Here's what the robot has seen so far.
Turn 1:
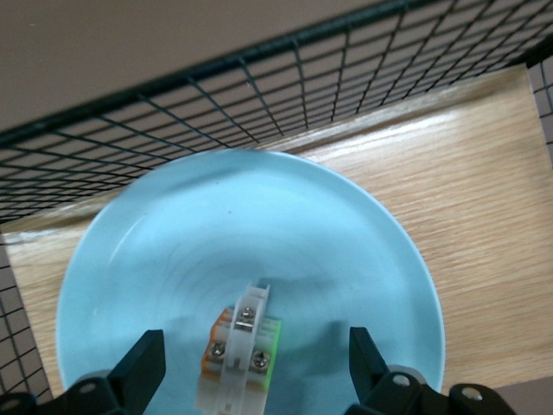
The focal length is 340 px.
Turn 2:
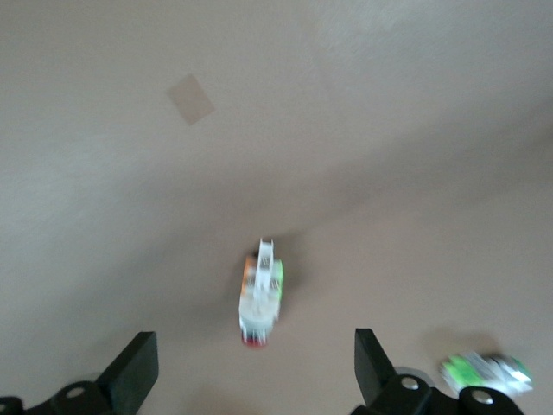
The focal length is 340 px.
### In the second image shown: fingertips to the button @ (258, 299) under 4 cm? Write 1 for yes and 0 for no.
0

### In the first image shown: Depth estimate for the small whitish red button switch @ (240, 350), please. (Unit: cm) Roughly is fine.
around 15 cm

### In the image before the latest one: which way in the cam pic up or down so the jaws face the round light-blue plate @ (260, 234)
up

